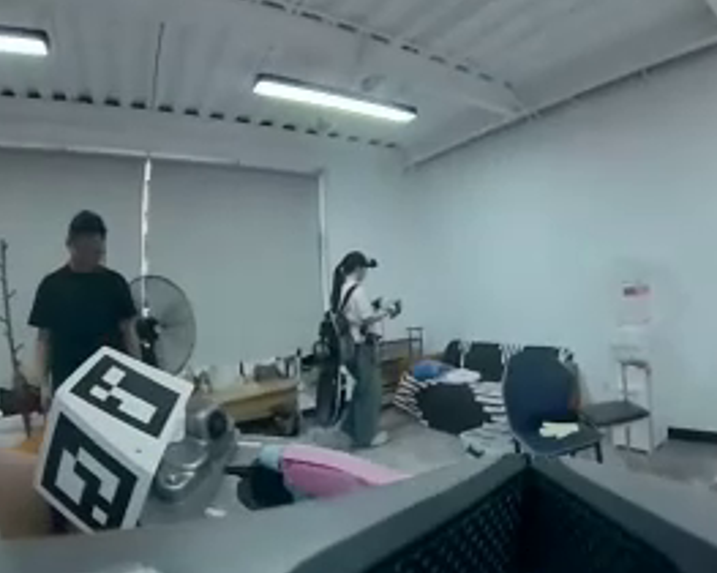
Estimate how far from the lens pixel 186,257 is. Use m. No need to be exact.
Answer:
4.11
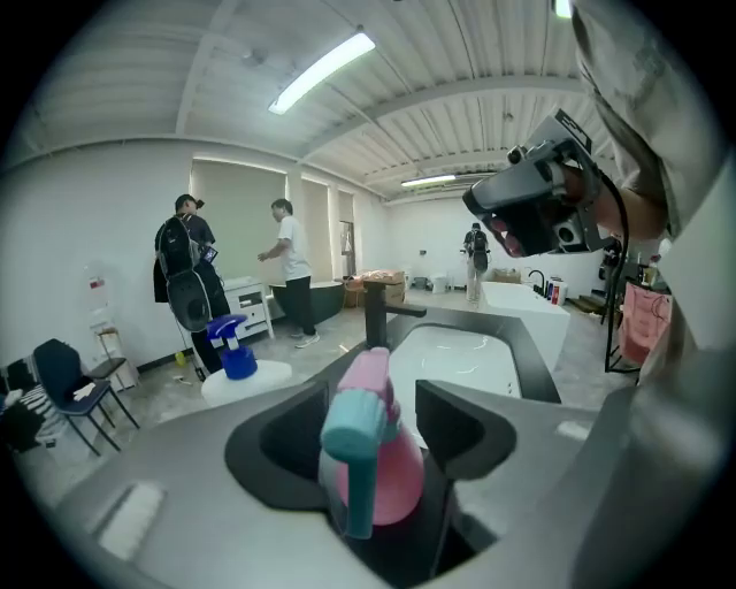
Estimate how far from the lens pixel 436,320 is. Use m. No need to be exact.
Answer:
0.59
